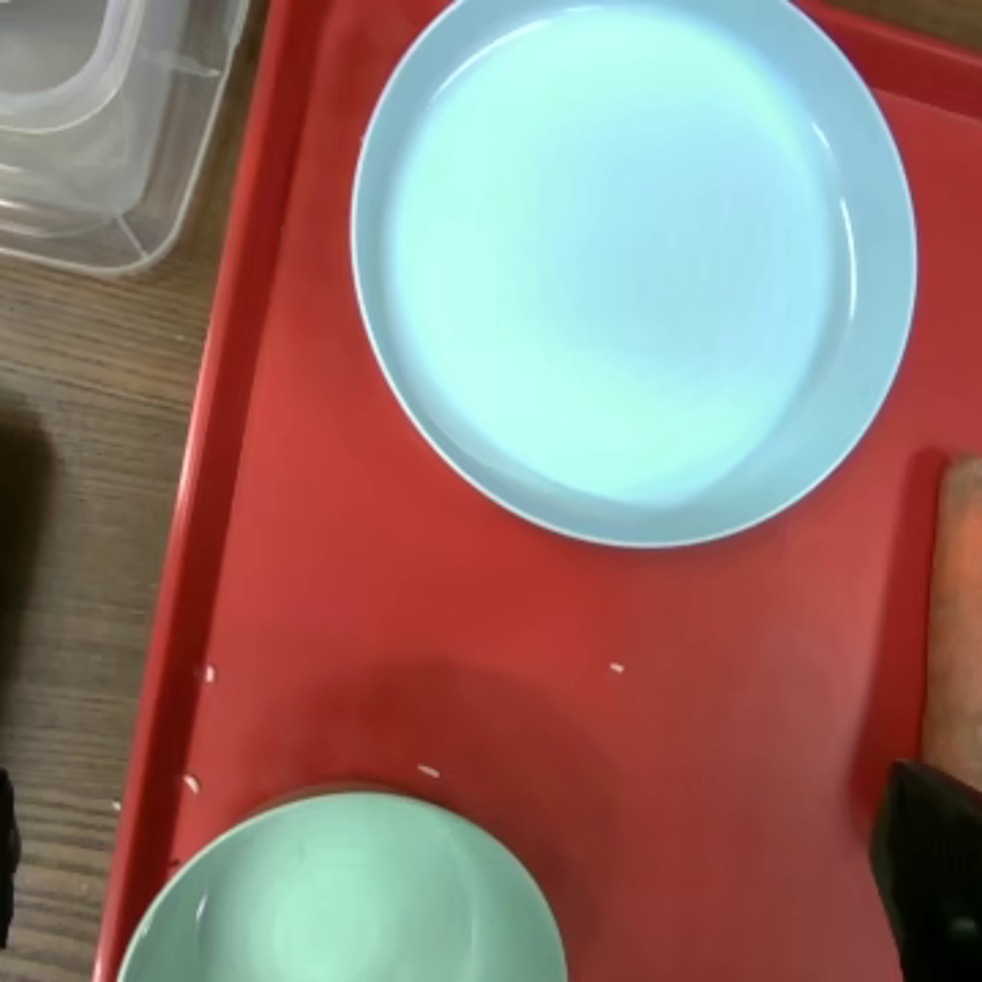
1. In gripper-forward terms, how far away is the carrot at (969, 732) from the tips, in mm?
153
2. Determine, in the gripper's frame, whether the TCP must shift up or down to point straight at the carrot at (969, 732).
down
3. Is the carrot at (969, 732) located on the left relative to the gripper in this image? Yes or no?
No
